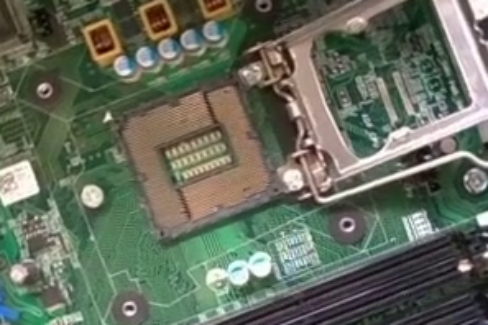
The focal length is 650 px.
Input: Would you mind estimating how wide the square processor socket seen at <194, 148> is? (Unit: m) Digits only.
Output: 0.040
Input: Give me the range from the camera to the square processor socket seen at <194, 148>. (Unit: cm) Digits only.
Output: 20.7
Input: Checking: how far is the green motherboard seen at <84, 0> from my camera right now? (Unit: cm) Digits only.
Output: 20.7
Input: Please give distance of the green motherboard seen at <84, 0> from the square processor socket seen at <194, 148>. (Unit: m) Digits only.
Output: 0.059
